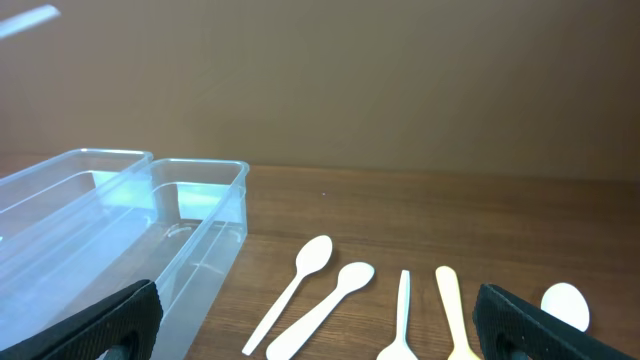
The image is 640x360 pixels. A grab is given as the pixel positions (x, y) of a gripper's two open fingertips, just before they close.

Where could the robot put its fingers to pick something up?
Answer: [[295, 251], [335, 267]]

